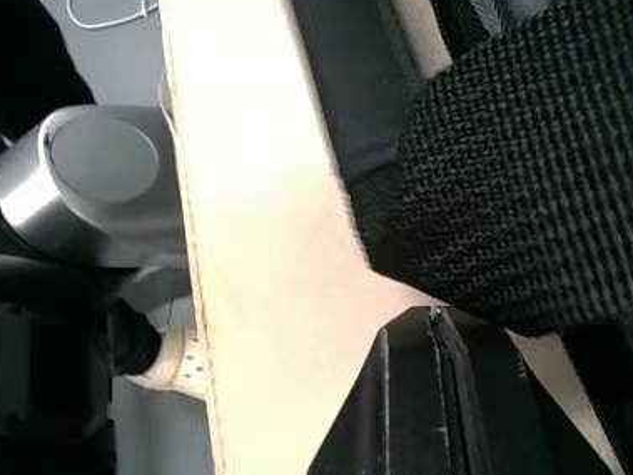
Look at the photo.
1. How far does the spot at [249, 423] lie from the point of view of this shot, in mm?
115mm
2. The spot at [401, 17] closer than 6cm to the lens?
no
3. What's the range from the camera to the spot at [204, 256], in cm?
13.4cm
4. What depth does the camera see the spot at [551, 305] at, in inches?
2.6in
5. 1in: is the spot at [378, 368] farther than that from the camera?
yes
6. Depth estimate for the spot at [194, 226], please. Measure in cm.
13.8cm
